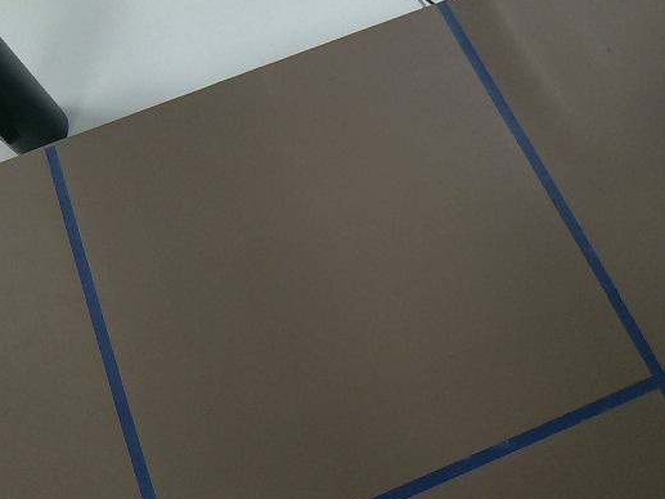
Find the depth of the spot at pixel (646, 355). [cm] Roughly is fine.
47 cm.
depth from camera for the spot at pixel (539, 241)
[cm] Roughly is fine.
51 cm.
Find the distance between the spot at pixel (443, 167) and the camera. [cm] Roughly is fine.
53 cm.
